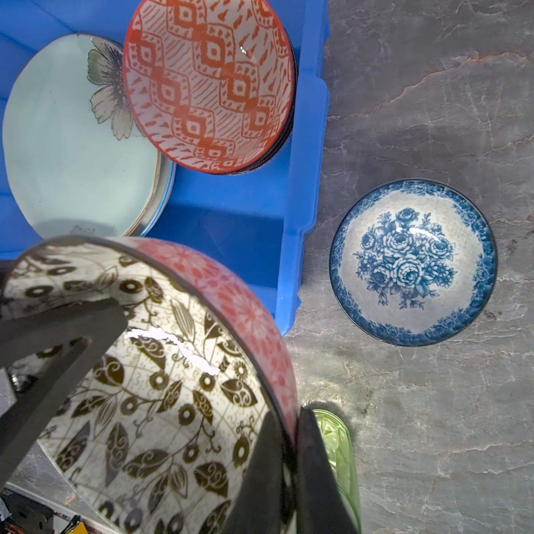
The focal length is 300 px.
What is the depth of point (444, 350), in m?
0.28
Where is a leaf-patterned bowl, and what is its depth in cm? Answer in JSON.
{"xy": [155, 392], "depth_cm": 14.6}
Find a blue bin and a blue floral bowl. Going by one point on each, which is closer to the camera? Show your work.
Blue bin: pixel (233, 221), depth ≈ 31.1 cm
Blue floral bowl: pixel (413, 261), depth ≈ 26.6 cm
Comparison: 26.6 < 31.1
Closer to the camera: blue floral bowl
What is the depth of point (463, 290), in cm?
23.4
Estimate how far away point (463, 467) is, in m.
0.28
